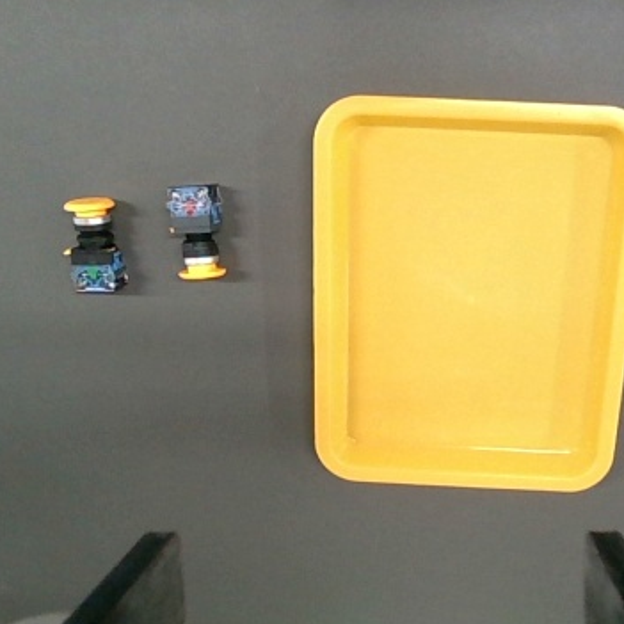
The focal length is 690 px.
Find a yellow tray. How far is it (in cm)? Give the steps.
Location: (479, 223)
Edge pixels: (466, 486), (484, 102)
Span in pixels = sqrt((484 - 466)**2 + (486 - 102)**2) = 384 px
Physical span ~ 33.3 cm
Depth = focal length * physical span / span in pixels = 690 * 33.3 / 384 = 59.8 cm
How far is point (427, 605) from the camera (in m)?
0.686
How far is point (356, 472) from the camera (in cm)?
62.3
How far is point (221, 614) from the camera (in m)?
0.699
